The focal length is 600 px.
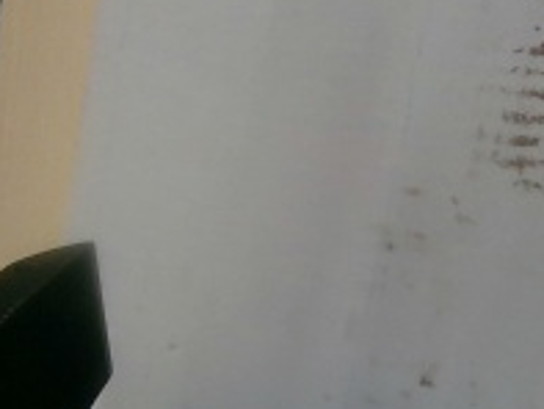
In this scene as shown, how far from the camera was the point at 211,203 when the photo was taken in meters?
0.359

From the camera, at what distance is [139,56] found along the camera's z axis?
1.235ft

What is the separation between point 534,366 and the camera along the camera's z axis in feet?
0.960

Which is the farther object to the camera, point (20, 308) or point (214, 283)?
point (214, 283)

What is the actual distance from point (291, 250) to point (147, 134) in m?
0.115

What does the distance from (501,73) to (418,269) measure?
0.109m

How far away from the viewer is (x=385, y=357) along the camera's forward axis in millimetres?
321

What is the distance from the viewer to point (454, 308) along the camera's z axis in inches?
12.10

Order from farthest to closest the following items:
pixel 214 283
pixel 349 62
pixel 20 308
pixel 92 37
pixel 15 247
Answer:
pixel 15 247, pixel 92 37, pixel 214 283, pixel 349 62, pixel 20 308

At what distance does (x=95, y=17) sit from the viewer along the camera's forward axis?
388mm

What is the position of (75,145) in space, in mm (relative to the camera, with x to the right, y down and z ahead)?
(-124, -37, 394)

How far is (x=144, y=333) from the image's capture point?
1.238 ft

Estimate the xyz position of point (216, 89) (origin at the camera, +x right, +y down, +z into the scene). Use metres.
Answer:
(-0.031, -0.066, 0.358)

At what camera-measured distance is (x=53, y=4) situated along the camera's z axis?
0.400m

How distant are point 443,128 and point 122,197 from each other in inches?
7.80

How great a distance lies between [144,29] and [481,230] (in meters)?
0.230

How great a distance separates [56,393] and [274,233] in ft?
0.866

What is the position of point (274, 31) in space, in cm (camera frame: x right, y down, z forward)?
(0.2, -9.6, 34.5)

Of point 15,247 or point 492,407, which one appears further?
point 15,247

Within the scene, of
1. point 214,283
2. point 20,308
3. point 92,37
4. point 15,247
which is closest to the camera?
point 20,308

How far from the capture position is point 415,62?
1.036 feet

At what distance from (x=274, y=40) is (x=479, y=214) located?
0.487ft

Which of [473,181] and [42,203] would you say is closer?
[473,181]
